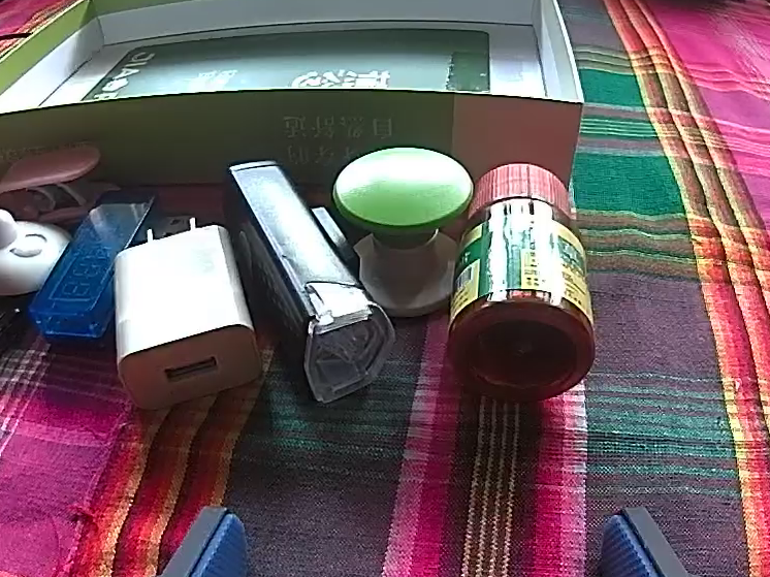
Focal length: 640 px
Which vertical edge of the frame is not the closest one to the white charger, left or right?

right

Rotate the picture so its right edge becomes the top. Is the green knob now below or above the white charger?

above

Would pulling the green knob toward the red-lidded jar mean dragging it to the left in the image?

no

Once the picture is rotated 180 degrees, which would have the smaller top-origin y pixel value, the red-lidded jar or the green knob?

the red-lidded jar

